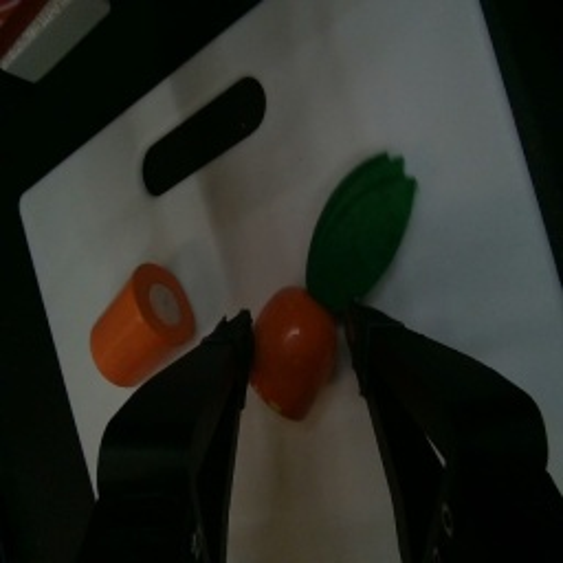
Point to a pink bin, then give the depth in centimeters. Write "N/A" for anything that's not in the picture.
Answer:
N/A
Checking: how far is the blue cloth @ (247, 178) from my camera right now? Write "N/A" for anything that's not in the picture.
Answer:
N/A
Checking: how far is the point at (284, 73) from my camera right now?
Answer:
18.0 cm.
